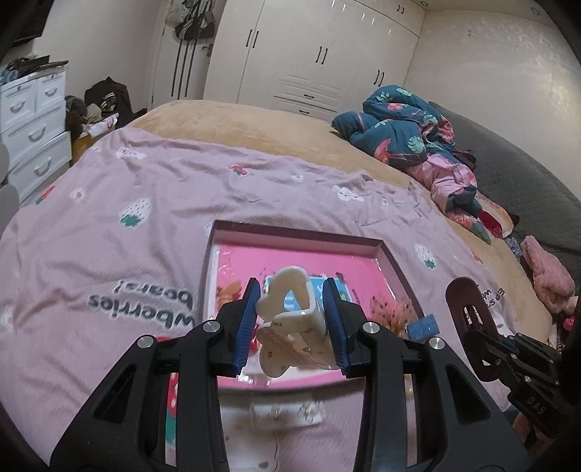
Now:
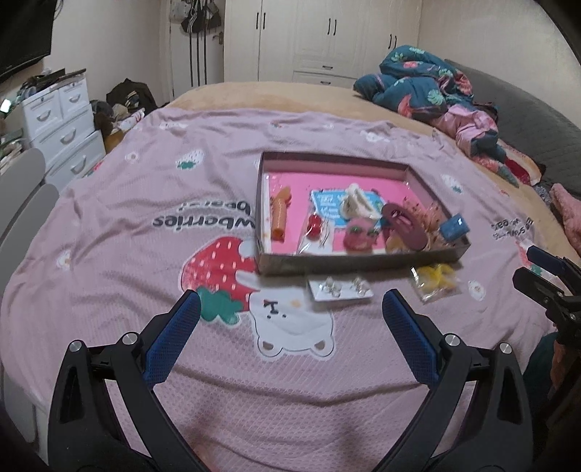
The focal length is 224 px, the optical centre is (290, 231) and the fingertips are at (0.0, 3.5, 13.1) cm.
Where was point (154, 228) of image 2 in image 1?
[89, 308]
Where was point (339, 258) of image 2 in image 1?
[287, 387]
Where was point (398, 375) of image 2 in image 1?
out of view
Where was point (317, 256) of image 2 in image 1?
[263, 387]
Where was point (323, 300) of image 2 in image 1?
[267, 428]
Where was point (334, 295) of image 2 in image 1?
[279, 423]
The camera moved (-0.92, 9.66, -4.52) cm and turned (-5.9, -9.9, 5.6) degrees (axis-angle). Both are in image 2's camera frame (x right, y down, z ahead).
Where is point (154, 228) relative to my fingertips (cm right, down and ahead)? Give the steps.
In image 1: (89, 308)
Lens distortion: too large to triangulate
Depth by eye ≈ 26.4 cm
Right of the camera ≈ -18.5 cm
Down from the camera ≈ -0.4 cm
From the fingertips = (right, down, depth) − fingertips = (-18.5, -0.4, 26.4) − (0.0, 3.5, 13.1) = (-18.5, -3.9, 13.3) cm
If I closed now, would that point be between the fingertips? no
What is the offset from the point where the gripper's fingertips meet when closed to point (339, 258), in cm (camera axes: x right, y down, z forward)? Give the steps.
In image 1: (287, 387)
Lens distortion: too large to triangulate
Depth by eye ≈ 22.4 cm
Right of the camera = (x − centre x) × depth / focal length = (339 − 290) × 22.4 / 224 = 4.9 cm
Down from the camera = (y − centre y) × depth / focal length = (258 − 231) × 22.4 / 224 = 2.7 cm
From the fingertips = (right, down, depth) − fingertips = (4.9, 2.7, 22.4) − (0.0, 3.5, 13.1) = (4.9, -0.8, 9.3) cm
If I closed now, would that point be between the fingertips? no
